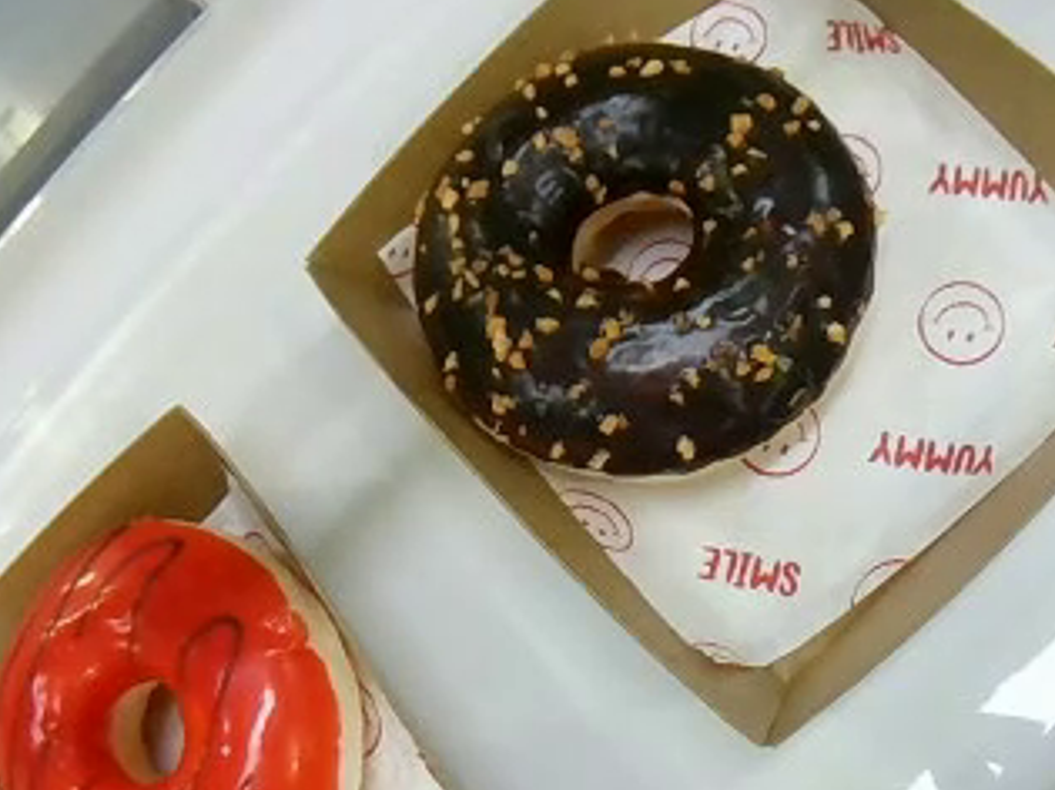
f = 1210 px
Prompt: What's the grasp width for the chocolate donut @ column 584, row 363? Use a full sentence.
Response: The span of the chocolate donut @ column 584, row 363 from edge to edge is 8.8 centimeters.

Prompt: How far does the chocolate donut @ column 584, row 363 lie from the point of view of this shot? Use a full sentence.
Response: Judging by eye, the chocolate donut @ column 584, row 363 is 21.9 centimeters from the camera.

